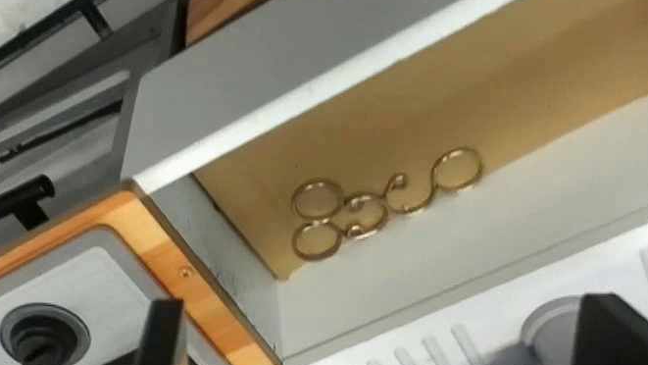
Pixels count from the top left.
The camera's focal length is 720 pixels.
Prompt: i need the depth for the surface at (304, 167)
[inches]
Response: That's 18.5 in.

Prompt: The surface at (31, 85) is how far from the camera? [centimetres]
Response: It's about 73.6 cm away.

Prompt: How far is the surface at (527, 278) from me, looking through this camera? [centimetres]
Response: Estimated at 41.7 cm.

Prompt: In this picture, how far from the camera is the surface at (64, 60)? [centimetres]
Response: Estimated at 76.0 cm.

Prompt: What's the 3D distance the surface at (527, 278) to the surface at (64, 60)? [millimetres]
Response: I'd say 553 mm.

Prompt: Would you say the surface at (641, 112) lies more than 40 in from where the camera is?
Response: No.

